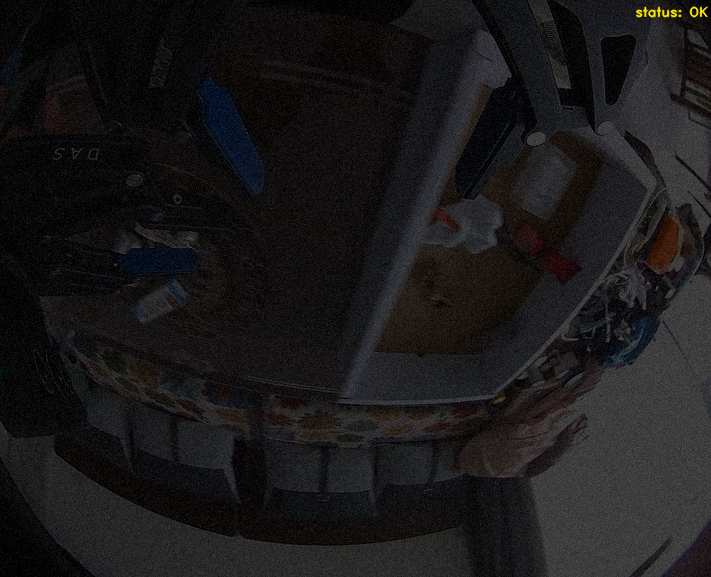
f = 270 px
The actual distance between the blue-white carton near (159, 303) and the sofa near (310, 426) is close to 79.7 cm.
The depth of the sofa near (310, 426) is 91.4 cm.
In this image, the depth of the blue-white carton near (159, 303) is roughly 35.1 cm.
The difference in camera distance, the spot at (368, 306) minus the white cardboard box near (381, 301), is 4.2 cm.
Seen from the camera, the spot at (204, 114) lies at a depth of 6.2 cm.
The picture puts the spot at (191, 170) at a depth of 25.9 cm.
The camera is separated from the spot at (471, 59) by 13.2 cm.
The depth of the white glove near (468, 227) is 28.2 cm.
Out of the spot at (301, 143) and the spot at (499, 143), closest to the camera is the spot at (499, 143).
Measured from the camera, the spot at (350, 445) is 111.6 cm away.
